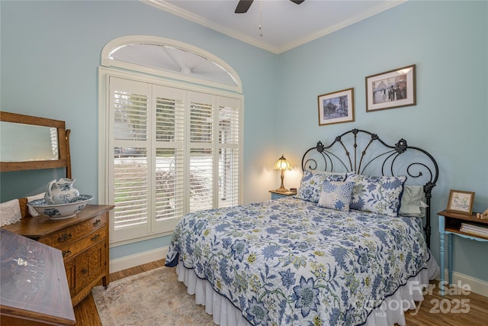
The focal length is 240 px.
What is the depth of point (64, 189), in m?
1.890
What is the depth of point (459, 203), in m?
2.258
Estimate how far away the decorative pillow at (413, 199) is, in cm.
246.7
